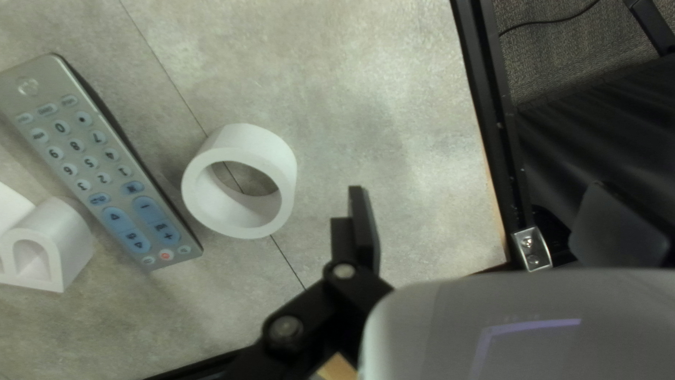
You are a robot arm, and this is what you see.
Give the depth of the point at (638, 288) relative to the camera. 82 mm
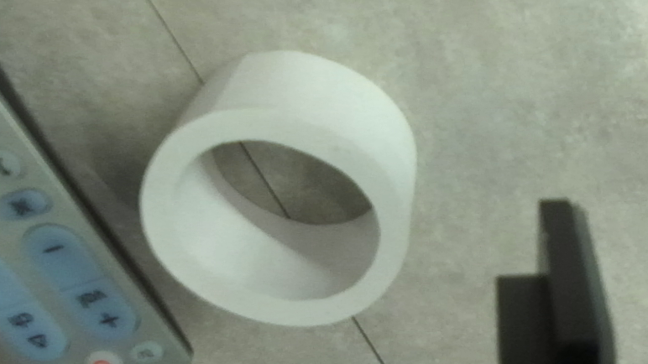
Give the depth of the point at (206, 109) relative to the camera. 224 mm
